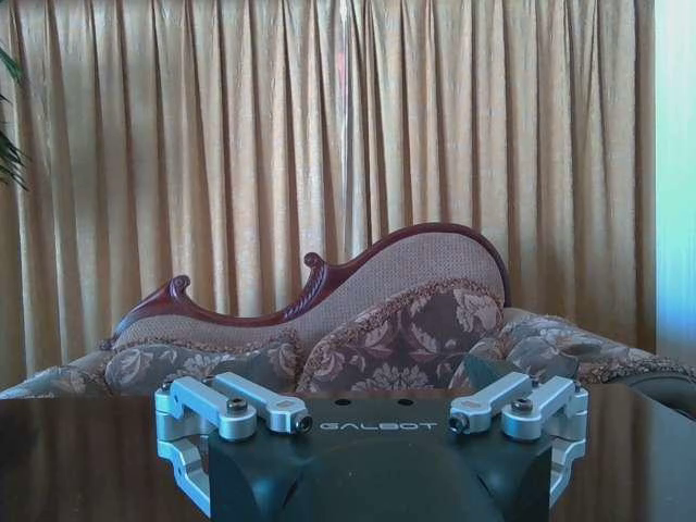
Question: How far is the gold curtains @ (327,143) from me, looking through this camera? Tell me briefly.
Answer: The range from the camera to the gold curtains @ (327,143) is 7.5 ft.

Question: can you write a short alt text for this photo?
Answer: a robot gripper over a dark glossy table, facing an ornate sofa with cushions in front of long curtains.

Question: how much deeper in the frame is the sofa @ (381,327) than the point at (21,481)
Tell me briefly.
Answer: The range offset of the sofa @ (381,327) beyond the point at (21,481) is 3.7 ft.

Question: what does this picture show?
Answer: it's a view past a gripper with silver metal fingers, looking across a shiny dark surface at a carved wood-trimmed sofa with floral cushions and tall gold-beige curtains behind it.

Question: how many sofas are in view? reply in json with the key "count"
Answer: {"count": 1}

